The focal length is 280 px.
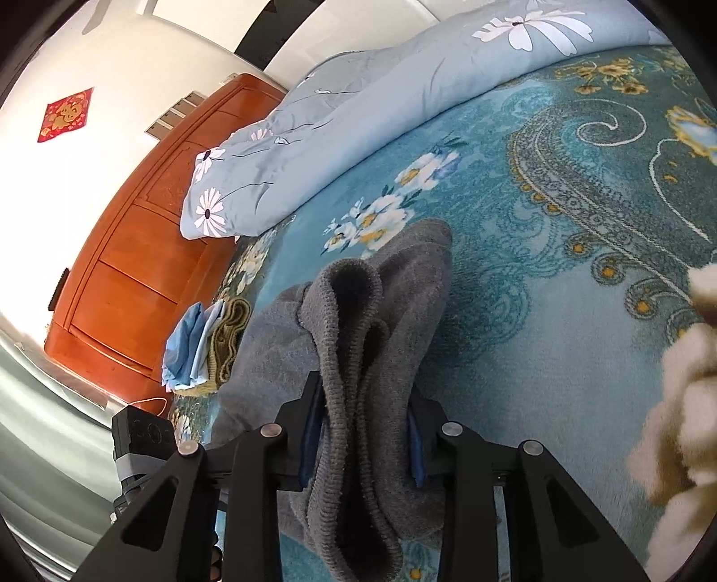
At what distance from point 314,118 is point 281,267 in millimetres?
602

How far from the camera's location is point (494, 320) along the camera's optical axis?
0.479ft

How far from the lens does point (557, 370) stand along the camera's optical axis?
0.105m

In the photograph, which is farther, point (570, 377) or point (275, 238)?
point (275, 238)

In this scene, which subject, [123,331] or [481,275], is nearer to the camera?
[481,275]

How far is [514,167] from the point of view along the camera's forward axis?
180 millimetres

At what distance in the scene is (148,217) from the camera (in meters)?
0.783

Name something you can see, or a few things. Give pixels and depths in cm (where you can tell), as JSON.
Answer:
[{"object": "grey sweater", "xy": [363, 340]}, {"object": "rolled grey-blue floral quilt", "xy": [381, 103], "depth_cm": 38.0}, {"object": "orange wooden headboard", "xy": [134, 259], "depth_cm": 74.4}]

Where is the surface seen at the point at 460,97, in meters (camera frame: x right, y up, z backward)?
(0.141, 0.292, -0.277)

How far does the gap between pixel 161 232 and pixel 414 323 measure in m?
1.069

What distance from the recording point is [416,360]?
0.368ft

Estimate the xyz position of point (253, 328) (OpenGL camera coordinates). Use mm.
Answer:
(-83, -15, -211)

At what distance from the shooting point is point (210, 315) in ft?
1.553

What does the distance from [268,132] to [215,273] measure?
22.02 inches

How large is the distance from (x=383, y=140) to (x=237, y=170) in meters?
0.554

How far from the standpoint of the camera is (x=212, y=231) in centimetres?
76.0

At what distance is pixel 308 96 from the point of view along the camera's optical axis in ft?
2.544

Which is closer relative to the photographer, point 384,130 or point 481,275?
point 481,275
